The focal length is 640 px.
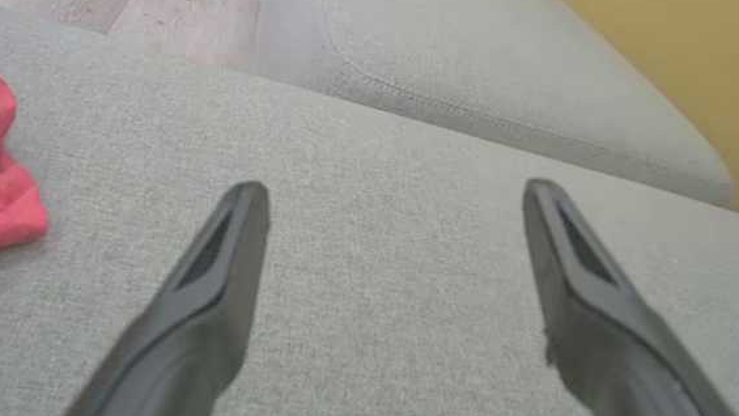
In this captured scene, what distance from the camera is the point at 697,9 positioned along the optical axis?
961mm

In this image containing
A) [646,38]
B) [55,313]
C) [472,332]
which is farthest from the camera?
[646,38]

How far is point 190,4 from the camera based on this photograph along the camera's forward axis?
144.6 cm

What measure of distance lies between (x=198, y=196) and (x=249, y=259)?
0.21m

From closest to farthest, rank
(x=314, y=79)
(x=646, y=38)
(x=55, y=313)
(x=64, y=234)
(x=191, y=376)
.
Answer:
(x=191, y=376)
(x=55, y=313)
(x=64, y=234)
(x=314, y=79)
(x=646, y=38)

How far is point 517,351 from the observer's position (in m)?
0.28

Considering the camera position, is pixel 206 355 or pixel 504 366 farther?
pixel 504 366

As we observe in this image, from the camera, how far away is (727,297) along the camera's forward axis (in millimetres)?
386

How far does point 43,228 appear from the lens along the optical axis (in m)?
0.24

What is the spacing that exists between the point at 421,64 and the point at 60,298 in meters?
0.48

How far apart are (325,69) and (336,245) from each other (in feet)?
1.21

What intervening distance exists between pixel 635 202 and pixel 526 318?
8.75 inches

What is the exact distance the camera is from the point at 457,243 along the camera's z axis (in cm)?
33.1

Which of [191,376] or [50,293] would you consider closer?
[191,376]

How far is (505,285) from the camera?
31.6 cm

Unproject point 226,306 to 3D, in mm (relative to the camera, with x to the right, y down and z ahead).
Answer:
(-18, 12, 83)

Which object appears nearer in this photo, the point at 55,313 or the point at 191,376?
the point at 191,376

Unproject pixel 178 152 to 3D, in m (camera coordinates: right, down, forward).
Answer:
(-0.094, -0.028, 0.319)

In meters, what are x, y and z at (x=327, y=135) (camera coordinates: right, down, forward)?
(-0.025, -0.045, 0.390)

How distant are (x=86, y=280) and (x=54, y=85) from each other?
0.15m

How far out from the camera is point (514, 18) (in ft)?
2.84

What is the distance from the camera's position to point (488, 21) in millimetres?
798

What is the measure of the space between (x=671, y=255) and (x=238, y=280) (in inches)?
15.15
